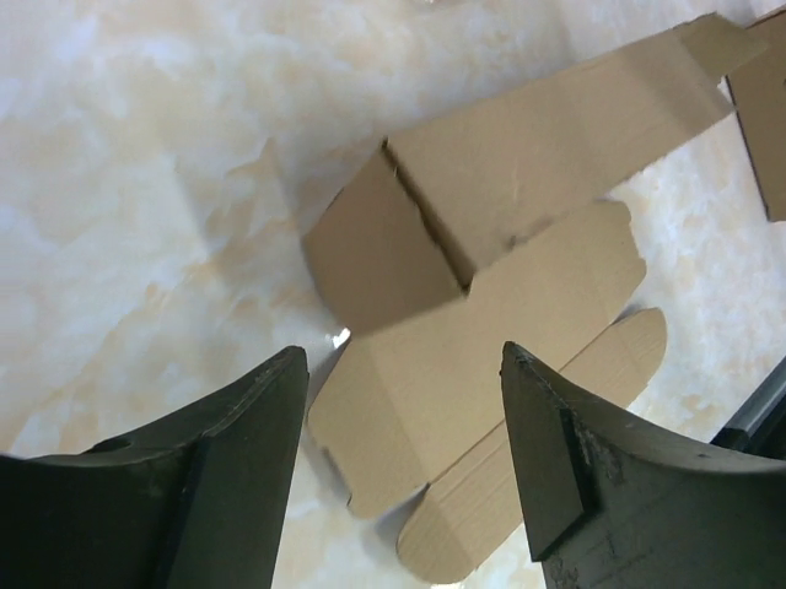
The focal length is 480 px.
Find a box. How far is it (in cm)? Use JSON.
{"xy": [468, 242], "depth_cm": 13.9}
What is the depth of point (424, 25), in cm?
25.9
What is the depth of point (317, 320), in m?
0.221
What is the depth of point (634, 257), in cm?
34.8
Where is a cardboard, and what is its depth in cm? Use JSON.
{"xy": [757, 85], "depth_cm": 41.7}
